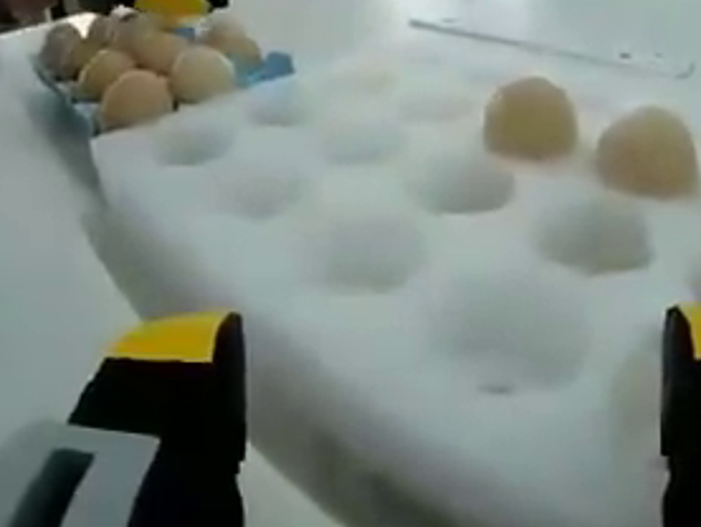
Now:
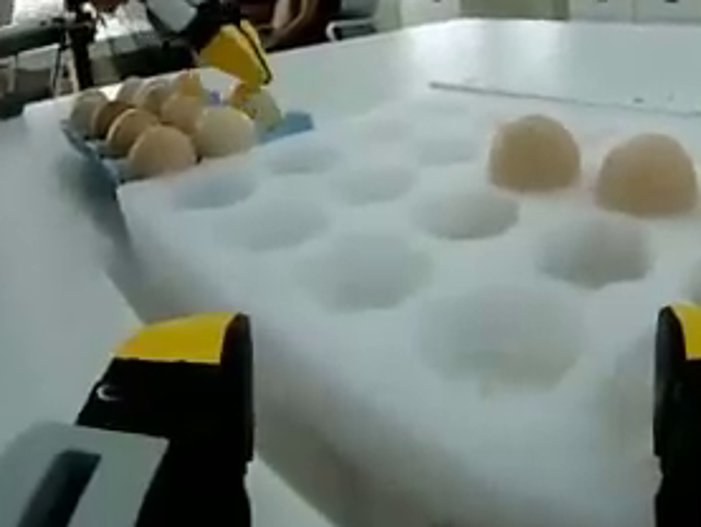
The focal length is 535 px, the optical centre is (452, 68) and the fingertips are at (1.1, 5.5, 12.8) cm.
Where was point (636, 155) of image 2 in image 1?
[638, 131]
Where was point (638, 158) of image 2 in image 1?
[641, 134]
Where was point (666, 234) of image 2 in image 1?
[667, 218]
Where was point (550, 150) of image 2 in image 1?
[548, 117]
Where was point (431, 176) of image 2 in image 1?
[421, 136]
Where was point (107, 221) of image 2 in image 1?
[81, 171]
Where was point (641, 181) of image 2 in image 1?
[643, 159]
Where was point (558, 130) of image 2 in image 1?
[556, 95]
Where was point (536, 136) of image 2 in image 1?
[534, 101]
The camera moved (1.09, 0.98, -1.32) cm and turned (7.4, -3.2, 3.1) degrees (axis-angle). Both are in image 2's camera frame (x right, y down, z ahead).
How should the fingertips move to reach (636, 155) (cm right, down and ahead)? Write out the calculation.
Same point in image 1: (638, 131)
Lens distortion: small
With the camera's turn undone = (638, 131) rotated by (-7.4, 3.2, -3.1) degrees = (682, 193)
Disparity in x = 682 - 636 = 46 px
Pixels from centre = 682 - 452 = 230 px
Depth = (focal length * move right - pixels from centre * move ahead) / disparity = (535 * 1.09 - 230 * (-1.32)) / 46 = (583.15 - (-303.6)) / 46 = 886.75 / 46 = 19.3 cm
Right of the camera: about 7.0 cm
Down from the camera: about 3.3 cm
Offset = (right, down, depth) - fingertips = (7.0, 3.3, 19.3) - (1.1, 5.5, 12.8) = (5.9, -2.2, 6.5) cm
Between the fingers? no
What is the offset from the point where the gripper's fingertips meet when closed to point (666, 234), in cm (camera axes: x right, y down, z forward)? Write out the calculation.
Same point in image 1: (667, 218)
Lens distortion: noticeable, but triangulation still works here
With the camera's turn undone = (667, 218) rotated by (-7.4, 3.2, -3.1) degrees = (724, 287)
Disparity in x = 724 - 666 = 58 px
Pixels from centre = 724 - 452 = 272 px
Depth = (focal length * move right - pixels from centre * move ahead) / disparity = (535 * 1.09 - 272 * (-1.32)) / 58 = (583.15 - (-359.04)) / 58 = 942.19 / 58 = 16.2 cm
Right of the camera: about 7.1 cm
Down from the camera: about 5.5 cm
Offset = (right, down, depth) - fingertips = (7.1, 5.5, 16.2) - (1.1, 5.5, 12.8) = (6.0, 0.0, 3.4) cm
Between the fingers? no
